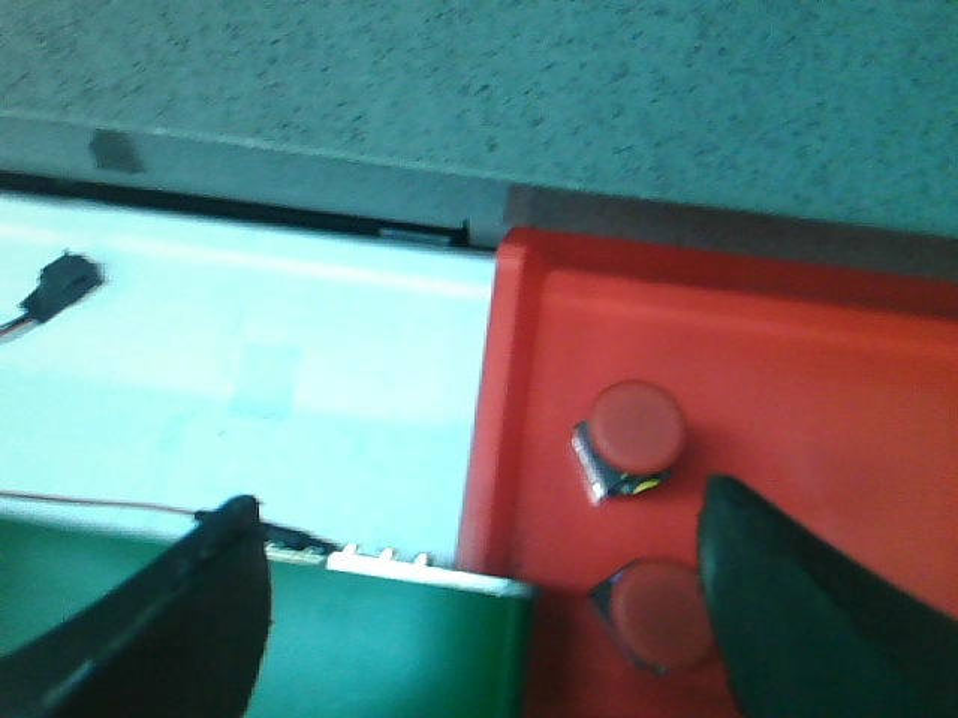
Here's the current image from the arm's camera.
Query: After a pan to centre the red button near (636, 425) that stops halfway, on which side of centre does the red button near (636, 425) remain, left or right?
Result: Right
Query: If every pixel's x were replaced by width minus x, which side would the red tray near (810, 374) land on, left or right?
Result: Left
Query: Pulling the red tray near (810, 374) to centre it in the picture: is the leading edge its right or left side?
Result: Left
